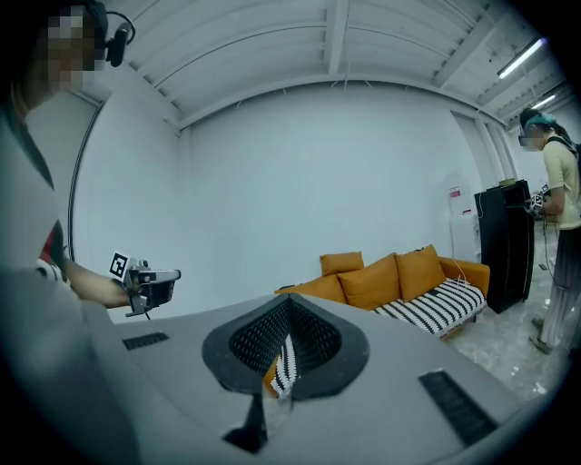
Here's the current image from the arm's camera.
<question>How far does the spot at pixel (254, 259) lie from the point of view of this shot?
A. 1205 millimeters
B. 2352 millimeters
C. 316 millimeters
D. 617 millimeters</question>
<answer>A. 1205 millimeters</answer>
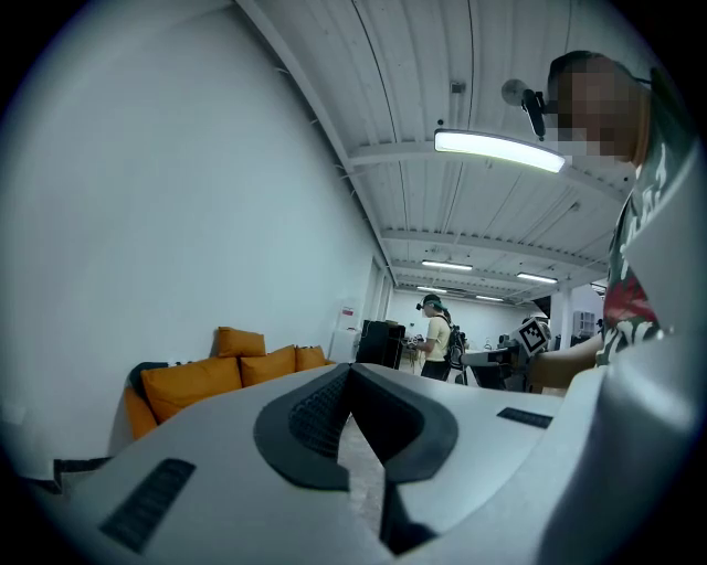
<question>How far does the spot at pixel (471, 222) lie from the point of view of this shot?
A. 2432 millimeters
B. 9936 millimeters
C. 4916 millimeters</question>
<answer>A. 2432 millimeters</answer>
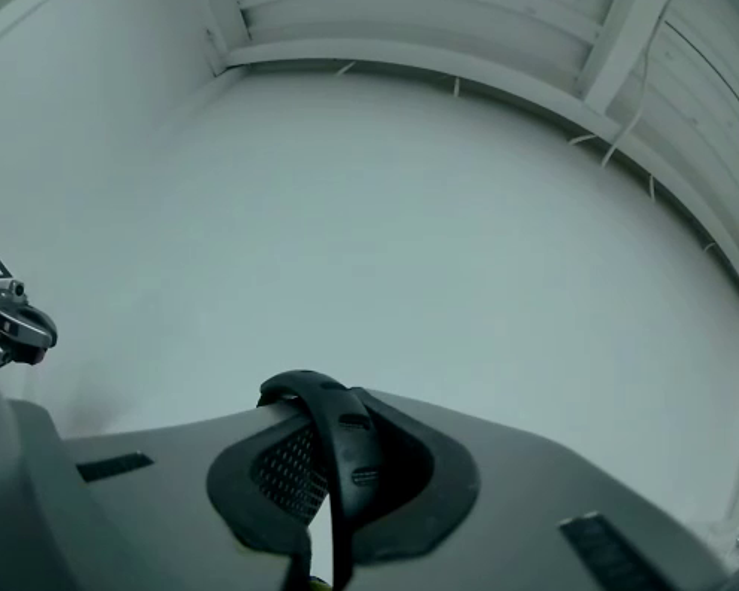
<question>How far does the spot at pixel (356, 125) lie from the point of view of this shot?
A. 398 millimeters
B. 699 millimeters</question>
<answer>B. 699 millimeters</answer>
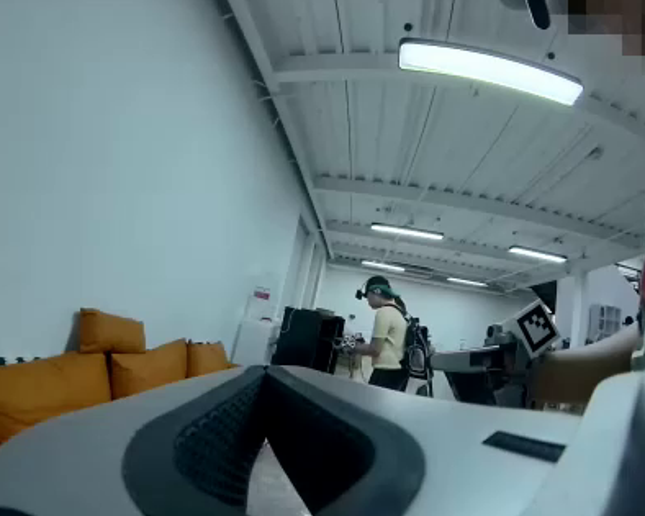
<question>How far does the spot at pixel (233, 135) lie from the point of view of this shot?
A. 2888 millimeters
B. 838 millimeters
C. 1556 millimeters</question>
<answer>C. 1556 millimeters</answer>
